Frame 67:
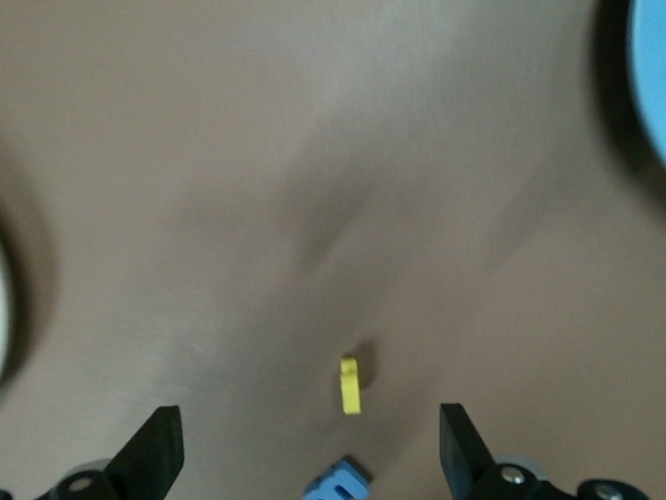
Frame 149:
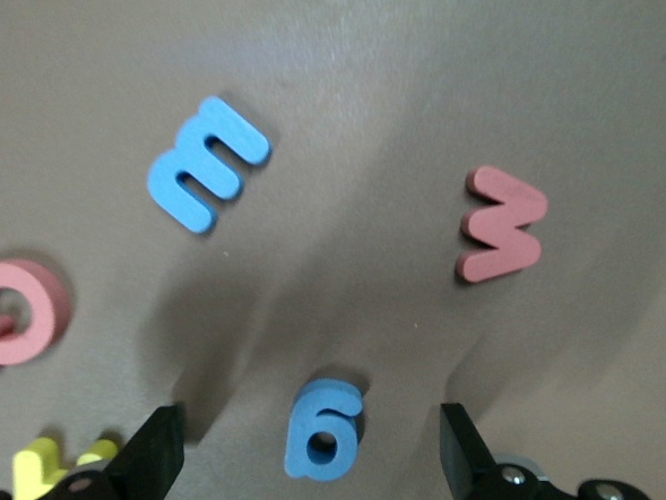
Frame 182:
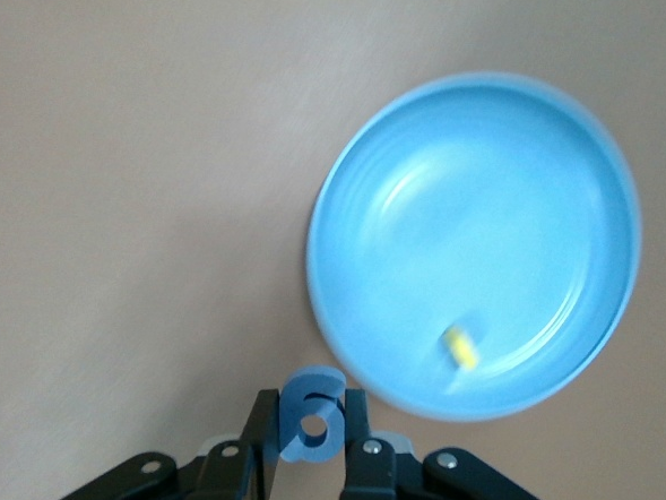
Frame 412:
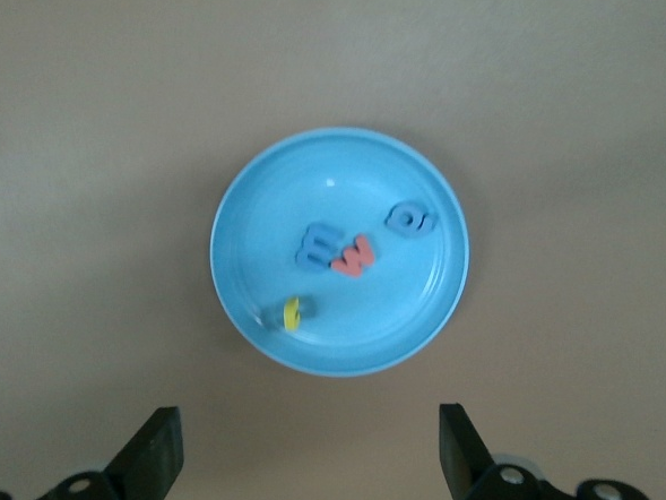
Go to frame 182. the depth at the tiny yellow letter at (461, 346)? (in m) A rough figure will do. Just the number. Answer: 0.26
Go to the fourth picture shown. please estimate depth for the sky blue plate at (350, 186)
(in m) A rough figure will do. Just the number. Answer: 0.34
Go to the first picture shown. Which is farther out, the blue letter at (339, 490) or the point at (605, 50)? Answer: blue letter at (339, 490)
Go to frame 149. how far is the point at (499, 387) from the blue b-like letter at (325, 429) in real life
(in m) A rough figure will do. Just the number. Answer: 0.06
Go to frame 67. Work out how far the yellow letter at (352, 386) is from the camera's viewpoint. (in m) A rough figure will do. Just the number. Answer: 0.22
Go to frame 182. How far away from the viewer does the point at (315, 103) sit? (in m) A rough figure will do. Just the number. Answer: 0.26
